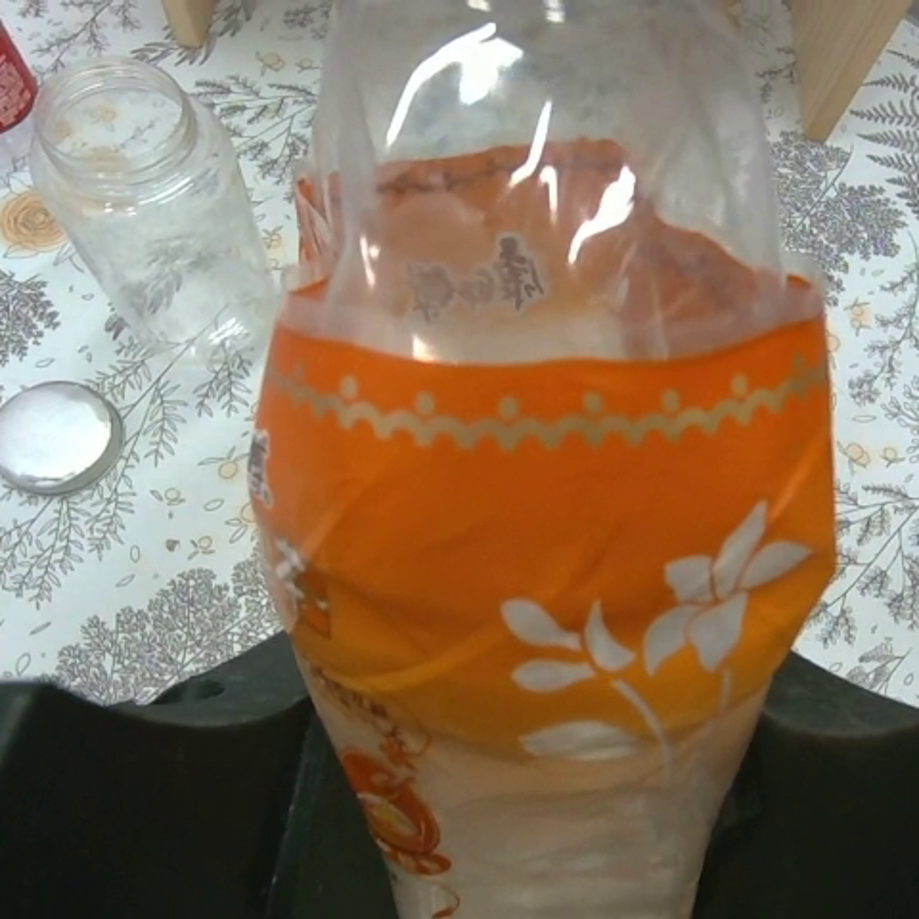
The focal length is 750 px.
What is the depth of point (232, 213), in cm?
30.1
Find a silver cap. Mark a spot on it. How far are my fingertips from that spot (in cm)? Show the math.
Where the fingertips would meet: pixel (535, 557), depth ≈ 14.9 cm
Silver cap: pixel (56, 435), depth ≈ 33.5 cm
Ahead = object depth − fingertip depth = 33.5 − 14.9 = 18.6 cm
Right of the fingertips ≈ -21.8 cm
Down from the fingertips ≈ -3.2 cm
Distance = √(ahead² + right² + down²) = √(18.6² + (-21.8)² + (-3.2)²) = 28.8 cm
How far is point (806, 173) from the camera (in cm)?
46.4
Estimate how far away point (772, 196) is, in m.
0.45
